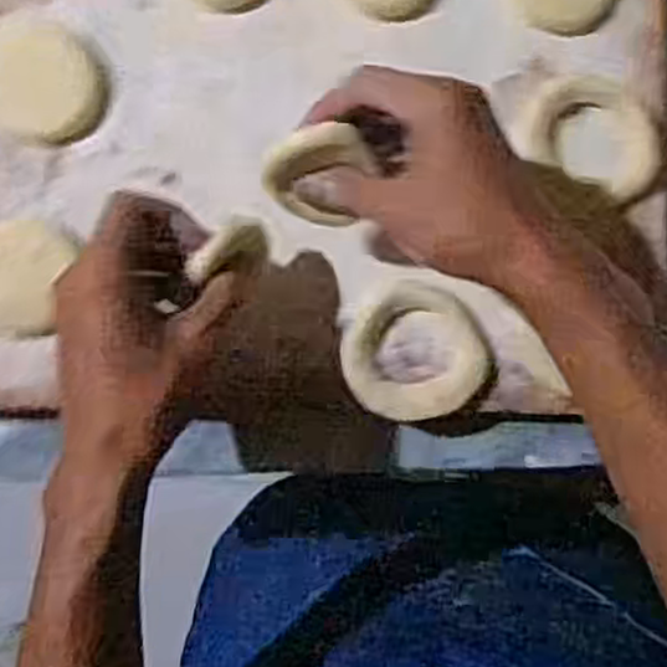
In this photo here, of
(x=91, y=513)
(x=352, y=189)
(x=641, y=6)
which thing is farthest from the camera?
(x=641, y=6)

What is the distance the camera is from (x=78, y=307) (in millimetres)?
430

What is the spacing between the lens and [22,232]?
1.751ft

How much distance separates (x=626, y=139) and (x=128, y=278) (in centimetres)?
27.8

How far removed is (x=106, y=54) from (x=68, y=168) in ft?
0.214

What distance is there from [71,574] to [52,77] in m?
0.271

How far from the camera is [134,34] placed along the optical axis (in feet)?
1.735

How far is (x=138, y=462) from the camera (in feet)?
1.397

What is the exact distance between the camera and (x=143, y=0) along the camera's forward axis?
1.735ft

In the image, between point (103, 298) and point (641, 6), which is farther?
point (641, 6)

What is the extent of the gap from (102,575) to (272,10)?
0.310 metres

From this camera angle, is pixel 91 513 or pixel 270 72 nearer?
pixel 91 513

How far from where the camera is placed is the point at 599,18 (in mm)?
515

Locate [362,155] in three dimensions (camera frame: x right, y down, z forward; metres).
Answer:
(0.014, -0.084, 0.449)

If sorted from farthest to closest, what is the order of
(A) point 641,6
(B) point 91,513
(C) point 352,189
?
1. (A) point 641,6
2. (C) point 352,189
3. (B) point 91,513

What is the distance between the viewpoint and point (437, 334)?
1.701ft

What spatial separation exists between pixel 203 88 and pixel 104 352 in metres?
0.179

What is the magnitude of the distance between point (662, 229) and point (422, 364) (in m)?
0.154

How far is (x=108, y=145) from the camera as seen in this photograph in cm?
53.3

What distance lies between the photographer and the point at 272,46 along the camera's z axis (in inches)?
20.79

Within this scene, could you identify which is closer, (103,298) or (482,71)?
(103,298)

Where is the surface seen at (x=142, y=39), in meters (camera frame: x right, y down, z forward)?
(-0.103, -0.160, 0.529)

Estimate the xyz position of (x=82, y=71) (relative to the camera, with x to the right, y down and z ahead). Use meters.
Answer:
(-0.135, -0.142, 0.530)
